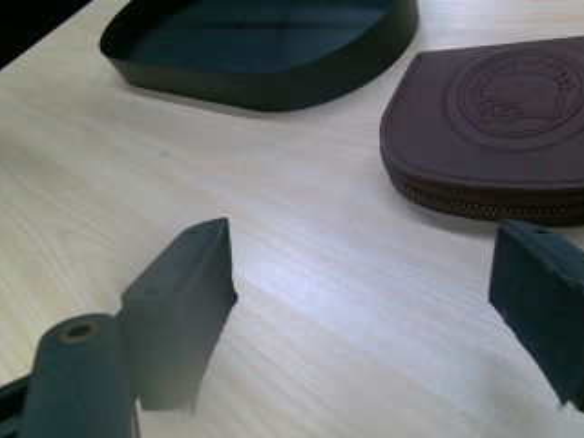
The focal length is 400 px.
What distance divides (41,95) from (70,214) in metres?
0.22

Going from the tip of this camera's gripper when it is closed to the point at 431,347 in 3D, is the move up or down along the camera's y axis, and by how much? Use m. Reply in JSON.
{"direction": "down", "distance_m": 0.040}

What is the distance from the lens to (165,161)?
0.27m

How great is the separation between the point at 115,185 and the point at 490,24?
0.848 feet

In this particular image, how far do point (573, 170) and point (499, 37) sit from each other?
0.417ft

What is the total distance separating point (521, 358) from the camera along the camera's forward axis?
0.12 meters

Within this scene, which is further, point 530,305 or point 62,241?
point 62,241

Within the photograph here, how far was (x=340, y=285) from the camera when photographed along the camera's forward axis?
0.17m

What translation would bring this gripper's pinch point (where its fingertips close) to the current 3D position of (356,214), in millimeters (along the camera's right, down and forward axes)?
(12, -9, 73)

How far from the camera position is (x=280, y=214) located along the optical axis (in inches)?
8.00

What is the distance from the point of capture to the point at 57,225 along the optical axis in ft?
0.90

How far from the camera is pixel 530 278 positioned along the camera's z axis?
79 millimetres

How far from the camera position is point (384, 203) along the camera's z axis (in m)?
0.18

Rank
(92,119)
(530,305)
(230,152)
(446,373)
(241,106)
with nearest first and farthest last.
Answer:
(530,305) < (446,373) < (230,152) < (241,106) < (92,119)

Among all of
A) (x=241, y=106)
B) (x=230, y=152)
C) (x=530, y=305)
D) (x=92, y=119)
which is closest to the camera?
(x=530, y=305)

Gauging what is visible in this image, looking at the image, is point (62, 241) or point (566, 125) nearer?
point (566, 125)

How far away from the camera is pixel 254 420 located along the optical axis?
149mm

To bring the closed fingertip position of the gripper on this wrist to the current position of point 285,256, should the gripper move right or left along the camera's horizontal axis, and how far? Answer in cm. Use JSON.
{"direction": "left", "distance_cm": 2.1}

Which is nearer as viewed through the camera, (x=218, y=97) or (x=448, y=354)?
(x=448, y=354)

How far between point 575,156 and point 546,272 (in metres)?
0.08

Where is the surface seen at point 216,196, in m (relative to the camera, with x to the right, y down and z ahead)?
(-0.042, -0.013, 0.230)

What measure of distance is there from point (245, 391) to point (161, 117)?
0.724 feet

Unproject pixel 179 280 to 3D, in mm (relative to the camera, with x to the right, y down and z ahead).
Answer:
(-20, 11, 73)

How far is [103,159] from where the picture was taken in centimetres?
30.2

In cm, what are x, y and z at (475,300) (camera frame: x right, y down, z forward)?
(6.8, 3.0, 14.2)

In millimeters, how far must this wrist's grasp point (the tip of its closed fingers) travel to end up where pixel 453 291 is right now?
60

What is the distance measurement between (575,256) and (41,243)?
0.29 m
